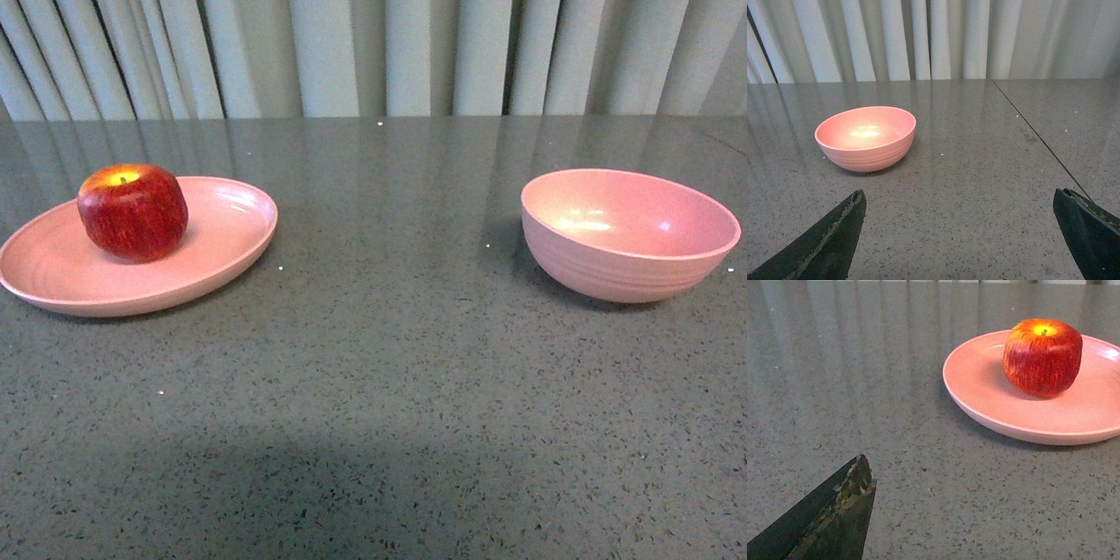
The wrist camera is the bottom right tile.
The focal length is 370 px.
Follow the gripper's pointing line: does it get within 30 mm of the apple seen at column 1042, row 357? True or false?
Answer:
false
Determine if the plate seen at column 1111, row 400 is positioned left of the end effector. True or false?
Answer:
false
How much further along its pointing direction must the tool tip go to reach the level of the plate seen at column 1111, row 400 (millimetres)? Use a full sentence.
Answer:
Along the tool axis, the plate seen at column 1111, row 400 sits beyond the tool tip by 210 mm.
fingertips to the apple seen at column 1042, row 357, forward component along the approach axis only (millimetres)? Use a full sentence.
Answer:
The approach depth from the fingertips to the apple seen at column 1042, row 357 is about 199 mm.
